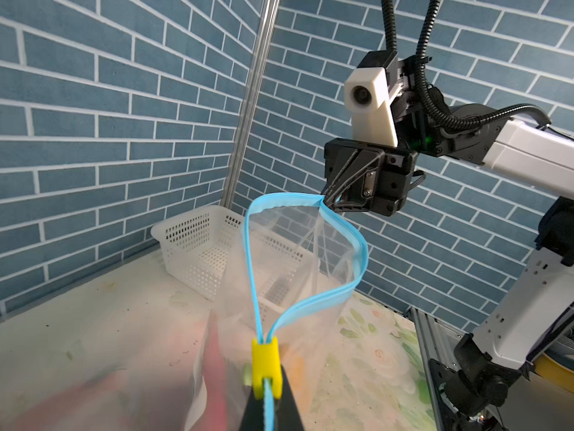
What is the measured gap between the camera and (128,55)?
406 millimetres

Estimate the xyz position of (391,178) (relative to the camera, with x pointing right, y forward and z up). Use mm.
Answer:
(110, 271, 35)

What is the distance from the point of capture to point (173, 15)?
45.8 centimetres

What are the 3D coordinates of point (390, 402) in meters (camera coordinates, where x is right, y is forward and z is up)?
(0.202, 0.462, -0.341)

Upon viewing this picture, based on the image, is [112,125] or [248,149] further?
[248,149]

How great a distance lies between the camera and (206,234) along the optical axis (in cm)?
67.3

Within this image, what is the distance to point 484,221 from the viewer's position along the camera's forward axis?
2.308 ft

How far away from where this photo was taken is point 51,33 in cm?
30.5

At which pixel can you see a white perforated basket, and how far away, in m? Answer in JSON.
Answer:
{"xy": [201, 242], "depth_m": 0.659}

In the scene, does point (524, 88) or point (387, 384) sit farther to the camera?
point (524, 88)

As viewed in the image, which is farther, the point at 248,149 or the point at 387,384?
the point at 248,149

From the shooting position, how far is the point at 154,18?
0.425m

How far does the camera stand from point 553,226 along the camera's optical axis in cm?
39.8

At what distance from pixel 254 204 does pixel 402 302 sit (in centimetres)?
78.3

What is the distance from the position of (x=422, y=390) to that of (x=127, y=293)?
0.648 m

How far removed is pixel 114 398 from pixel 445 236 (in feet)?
2.761

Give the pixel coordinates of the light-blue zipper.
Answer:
(357, 257)

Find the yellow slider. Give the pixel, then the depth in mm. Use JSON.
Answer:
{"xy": [266, 364], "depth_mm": 79}

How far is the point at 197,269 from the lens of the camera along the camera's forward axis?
48.6 cm

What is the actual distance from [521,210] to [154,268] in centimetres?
92.6
